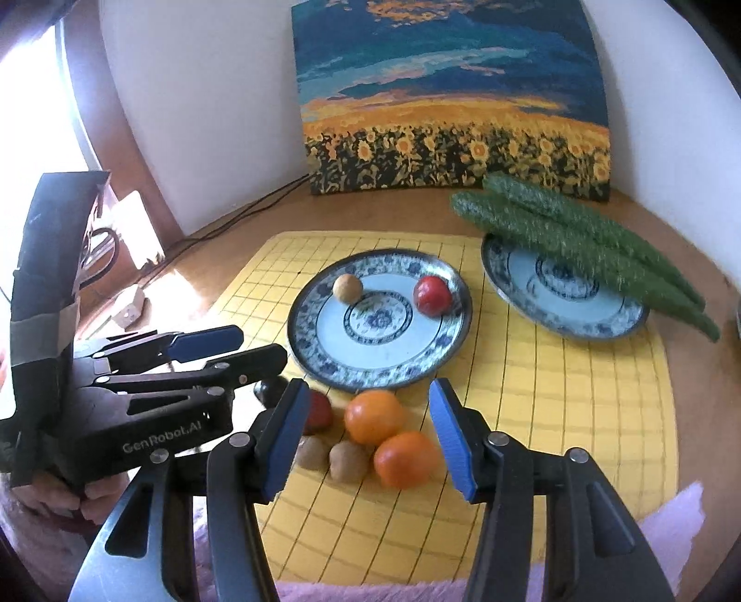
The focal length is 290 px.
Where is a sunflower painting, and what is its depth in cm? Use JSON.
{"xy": [415, 92], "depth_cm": 31.9}
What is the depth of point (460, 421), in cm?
8.4
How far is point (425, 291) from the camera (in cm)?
20.3
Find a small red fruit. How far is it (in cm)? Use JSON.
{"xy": [433, 299], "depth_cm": 20.1}
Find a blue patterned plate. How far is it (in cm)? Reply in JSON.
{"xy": [371, 343], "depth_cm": 21.4}
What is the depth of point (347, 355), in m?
0.21
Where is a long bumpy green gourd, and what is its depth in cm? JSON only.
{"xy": [536, 233], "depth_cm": 20.3}
